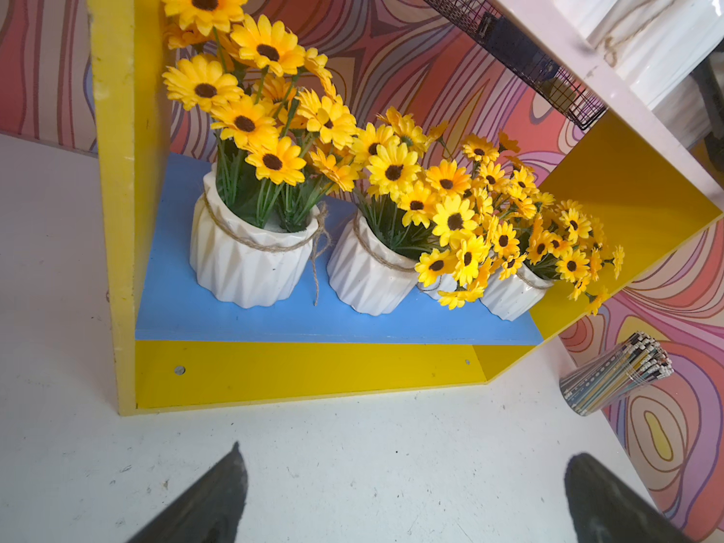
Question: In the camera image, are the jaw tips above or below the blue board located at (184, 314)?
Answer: Below.

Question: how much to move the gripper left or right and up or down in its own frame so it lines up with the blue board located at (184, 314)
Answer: Left by 16.5cm, then down by 4.0cm.

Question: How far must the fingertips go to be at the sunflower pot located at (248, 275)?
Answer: ~19.8cm.

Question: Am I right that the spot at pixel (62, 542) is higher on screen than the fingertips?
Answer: No.

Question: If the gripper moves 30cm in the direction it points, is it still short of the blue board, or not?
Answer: No.

